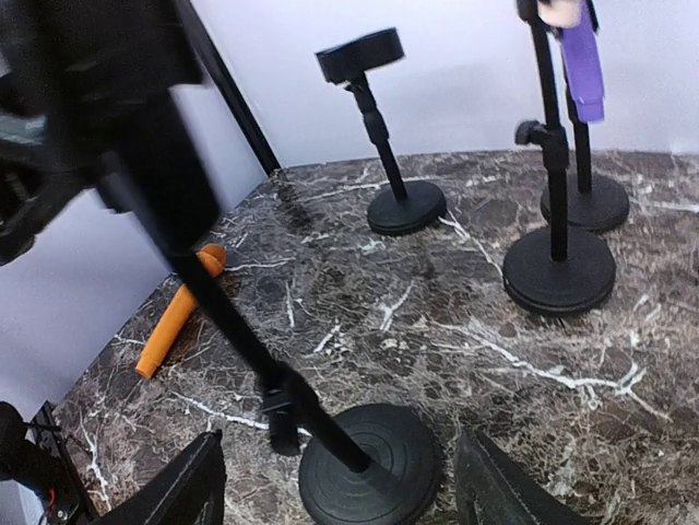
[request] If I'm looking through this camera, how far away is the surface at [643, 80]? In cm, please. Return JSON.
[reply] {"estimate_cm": 34.6}
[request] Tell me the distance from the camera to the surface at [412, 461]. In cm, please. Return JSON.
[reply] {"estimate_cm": 23.4}
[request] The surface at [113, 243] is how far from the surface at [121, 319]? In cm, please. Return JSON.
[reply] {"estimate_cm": 14.7}
